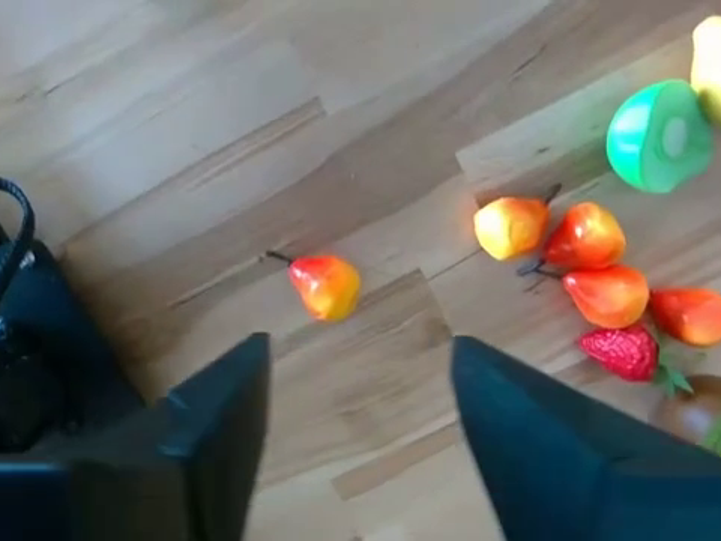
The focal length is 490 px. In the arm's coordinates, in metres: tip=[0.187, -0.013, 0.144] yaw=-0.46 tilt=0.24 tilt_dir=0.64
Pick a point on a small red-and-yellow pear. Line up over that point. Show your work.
Small red-and-yellow pear: pixel (325, 286)
Where the gripper would land: (308, 279)
Gap right in the picture ≈ 0.007 m
Gap up in the picture ≈ -0.003 m
Picture right, in the arm's axes = (cos(yaw), sin(yaw)) = (cos(-0.46), sin(-0.46)) = (0.896, -0.444)
Picture up, in the arm's axes = (-sin(yaw), cos(yaw)) = (0.444, 0.896)
Move = gap right × picture right + gap up × picture up = 0.007 × (0.896, -0.444) + (-0.003) × (0.444, 0.896) = (0.005, -0.006) m
New position = tip + move = (0.187, -0.013) + (0.005, -0.006) = (0.192, -0.019) m
Distance to move = √(0.005² + (-0.006)²) = 0.008 m
Lined up already (within 0.02 m)? 0.008 < 0.02, so yes
